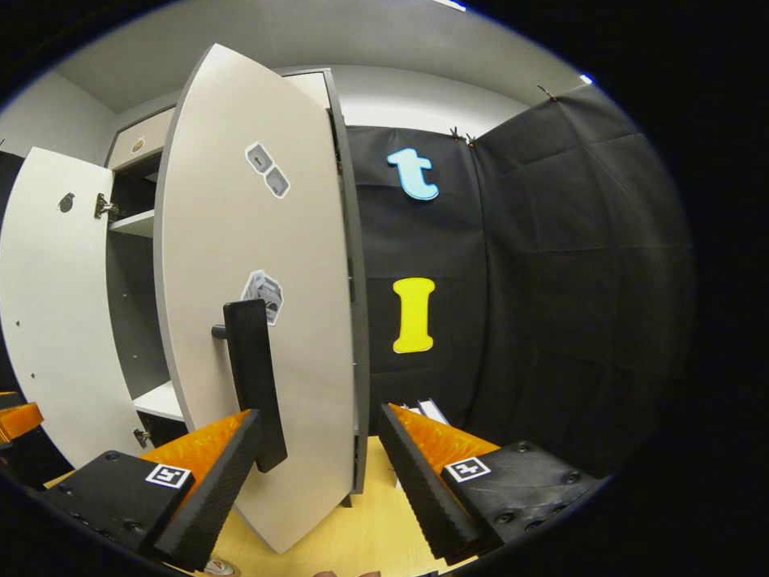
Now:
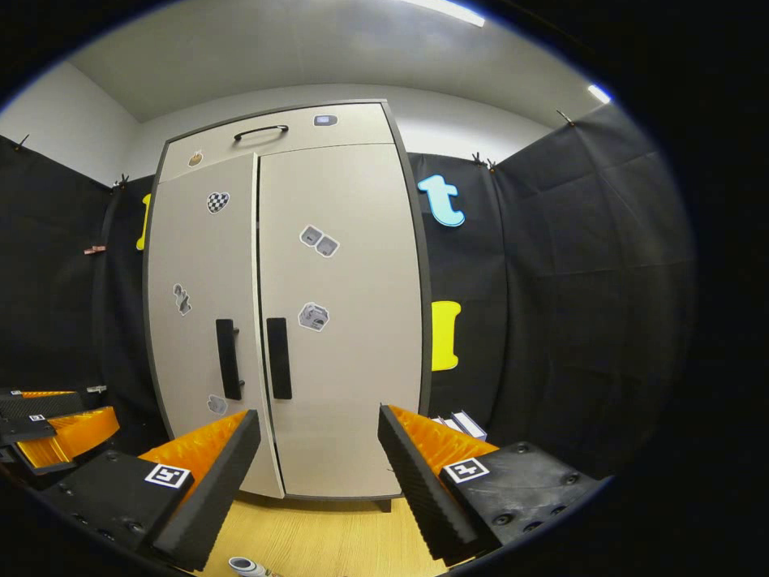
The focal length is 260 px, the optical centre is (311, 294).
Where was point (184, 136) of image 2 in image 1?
[133, 125]
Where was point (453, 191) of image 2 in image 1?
[426, 164]
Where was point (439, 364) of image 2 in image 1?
[408, 346]
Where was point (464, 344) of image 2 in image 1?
[439, 324]
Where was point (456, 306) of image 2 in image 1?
[429, 283]
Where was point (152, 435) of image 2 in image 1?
hidden
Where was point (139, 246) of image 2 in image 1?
hidden
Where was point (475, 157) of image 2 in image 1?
[453, 131]
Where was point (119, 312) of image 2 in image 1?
hidden
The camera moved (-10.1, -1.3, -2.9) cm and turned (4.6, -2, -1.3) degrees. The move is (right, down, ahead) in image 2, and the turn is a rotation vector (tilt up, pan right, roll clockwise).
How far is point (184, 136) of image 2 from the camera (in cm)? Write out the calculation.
In image 1: (133, 125)
Lens distortion: too large to triangulate
Estimated depth: about 45.9 cm
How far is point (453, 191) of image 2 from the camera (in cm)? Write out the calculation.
In image 1: (426, 164)
Lens distortion: too large to triangulate
Estimated depth: about 94.8 cm
